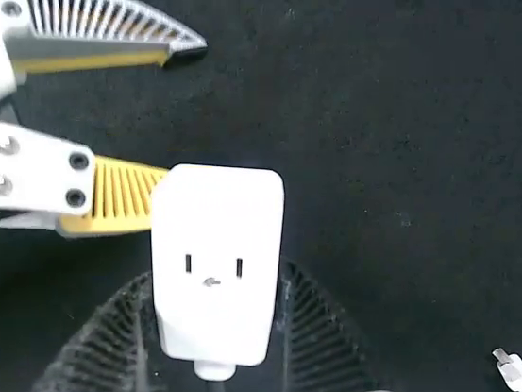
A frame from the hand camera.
Estimate the socket block at [215, 235]'s real width, not how big it looks in the image. Answer: Approximately 0.033 meters
What distance separates the socket block at [215, 235] from the camera? Answer: Approximately 0.109 meters
